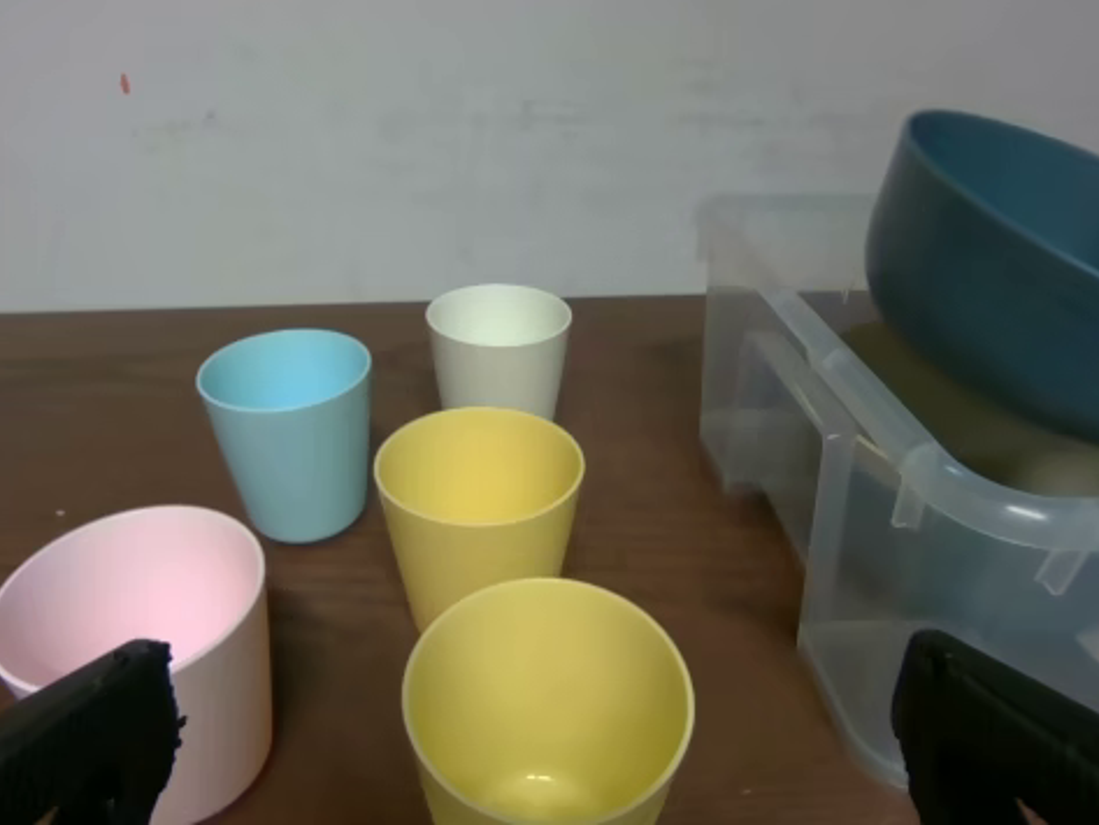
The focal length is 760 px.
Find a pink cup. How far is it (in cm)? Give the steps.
Pixel: (152, 572)
Edge pixels: (56, 541), (270, 741)
Size in pixels = √((270 - 56)² + (741 - 541)²) = 293 px
Real size ≈ 9.6 cm
Distance from the camera = focal length · real size / size in pixels = 760 · 9.6 / 293 = 24.9 cm
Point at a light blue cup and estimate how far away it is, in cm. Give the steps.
Pixel: (286, 382)
Edge pixels: (284, 331), (284, 540)
Size in pixels = 540 - 331 = 209 px
Real size ≈ 9.9 cm
Distance from the camera = focal length · real size / size in pixels = 760 · 9.9 / 209 = 36.0 cm
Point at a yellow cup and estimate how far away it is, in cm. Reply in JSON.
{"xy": [477, 468], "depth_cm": 31.8}
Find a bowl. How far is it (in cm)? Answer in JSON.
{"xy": [997, 305], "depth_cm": 22.8}
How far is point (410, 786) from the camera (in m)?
0.257
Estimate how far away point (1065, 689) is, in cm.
22.9
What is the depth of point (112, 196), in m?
0.537
